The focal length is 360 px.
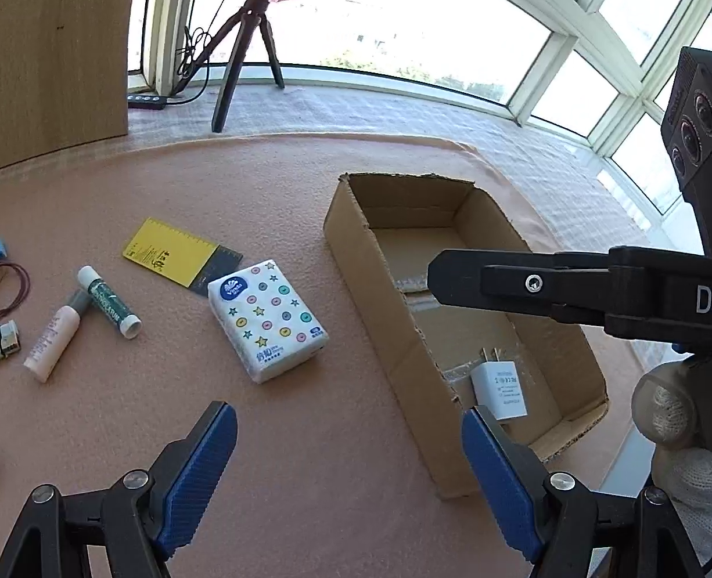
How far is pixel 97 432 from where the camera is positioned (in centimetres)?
16.5

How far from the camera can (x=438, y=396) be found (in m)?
0.200

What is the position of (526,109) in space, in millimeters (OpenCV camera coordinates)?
(484, -518, 846)

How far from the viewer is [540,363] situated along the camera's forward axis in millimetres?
308

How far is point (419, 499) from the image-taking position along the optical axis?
0.683 feet

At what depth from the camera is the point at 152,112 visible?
1.244 feet

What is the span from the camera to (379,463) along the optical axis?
217 millimetres

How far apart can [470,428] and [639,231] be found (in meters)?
1.109

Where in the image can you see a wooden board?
(6, 47)

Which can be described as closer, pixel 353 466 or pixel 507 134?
pixel 353 466

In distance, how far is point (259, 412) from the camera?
0.213 m

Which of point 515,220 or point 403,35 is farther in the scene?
point 403,35

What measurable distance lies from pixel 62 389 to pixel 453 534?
11.17 inches

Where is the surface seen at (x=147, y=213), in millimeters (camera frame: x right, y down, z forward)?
(-185, -70, 277)

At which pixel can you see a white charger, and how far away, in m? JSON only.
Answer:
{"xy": [499, 387], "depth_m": 0.246}

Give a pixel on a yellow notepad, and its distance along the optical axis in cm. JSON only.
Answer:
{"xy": [171, 253], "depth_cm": 26.0}

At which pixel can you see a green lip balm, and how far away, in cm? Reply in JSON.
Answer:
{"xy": [108, 304], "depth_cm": 20.3}

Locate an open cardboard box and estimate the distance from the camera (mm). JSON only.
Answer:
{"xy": [389, 291], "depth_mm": 234}

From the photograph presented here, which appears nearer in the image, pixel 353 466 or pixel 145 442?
pixel 145 442

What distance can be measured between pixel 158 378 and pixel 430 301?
0.754 ft

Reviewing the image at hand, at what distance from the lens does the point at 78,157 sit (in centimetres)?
29.3

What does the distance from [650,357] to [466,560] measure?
48.6 centimetres

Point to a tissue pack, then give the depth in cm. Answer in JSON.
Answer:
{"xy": [267, 320], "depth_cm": 22.3}
